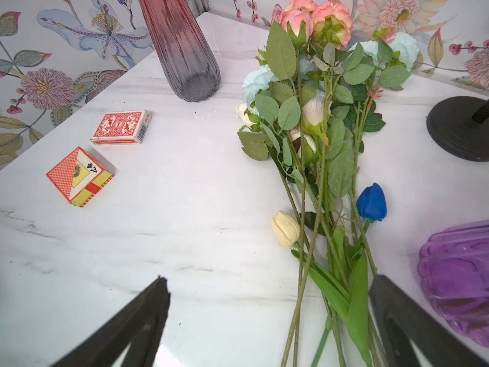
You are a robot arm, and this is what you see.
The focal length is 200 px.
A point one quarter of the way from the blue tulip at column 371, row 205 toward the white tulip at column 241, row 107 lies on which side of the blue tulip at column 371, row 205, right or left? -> left
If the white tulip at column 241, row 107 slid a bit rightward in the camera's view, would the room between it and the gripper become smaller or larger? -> smaller
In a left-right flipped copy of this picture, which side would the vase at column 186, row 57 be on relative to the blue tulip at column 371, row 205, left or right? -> right
